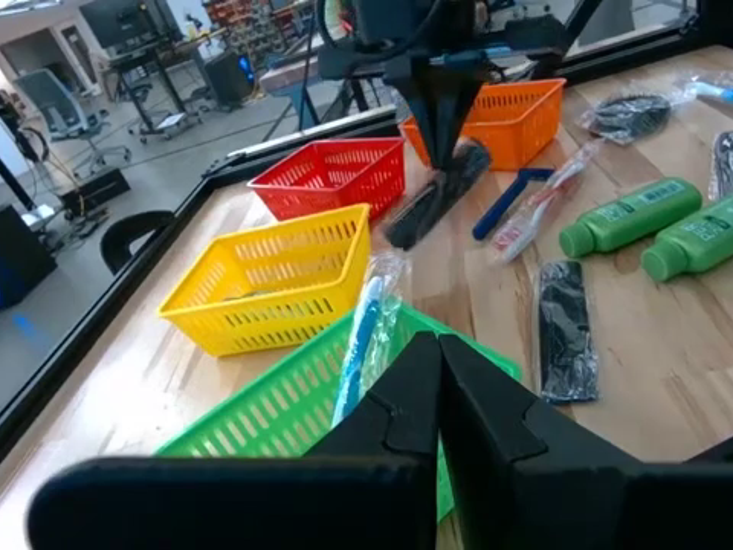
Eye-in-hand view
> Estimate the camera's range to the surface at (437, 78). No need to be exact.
Looks like 36 cm.
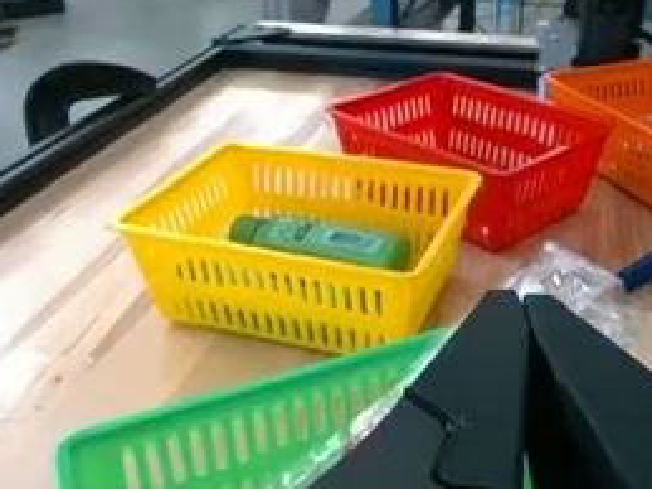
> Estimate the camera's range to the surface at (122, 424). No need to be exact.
Looks like 27 cm.
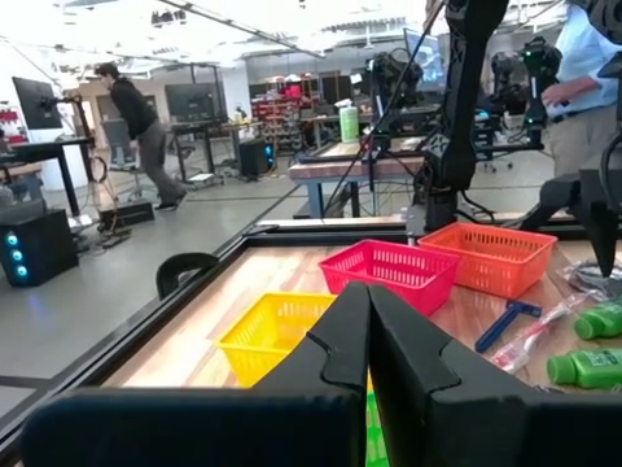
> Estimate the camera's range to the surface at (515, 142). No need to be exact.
Looks like 172 cm.
